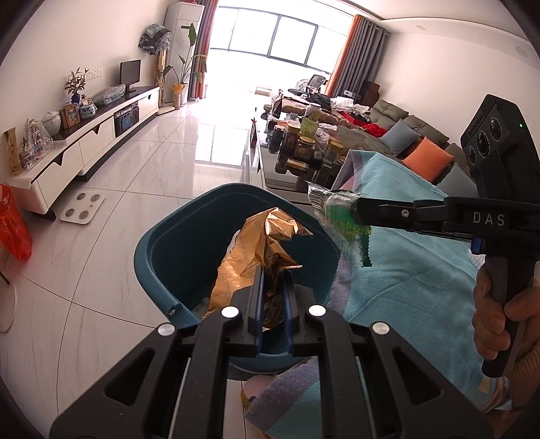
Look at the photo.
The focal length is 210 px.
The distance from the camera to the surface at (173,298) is 14 cm.
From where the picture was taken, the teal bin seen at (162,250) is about 20 cm away.
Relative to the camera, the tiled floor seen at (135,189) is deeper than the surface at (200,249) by 88 cm.
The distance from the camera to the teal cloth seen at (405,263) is 16 cm.
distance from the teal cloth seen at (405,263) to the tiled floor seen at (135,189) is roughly 143 cm
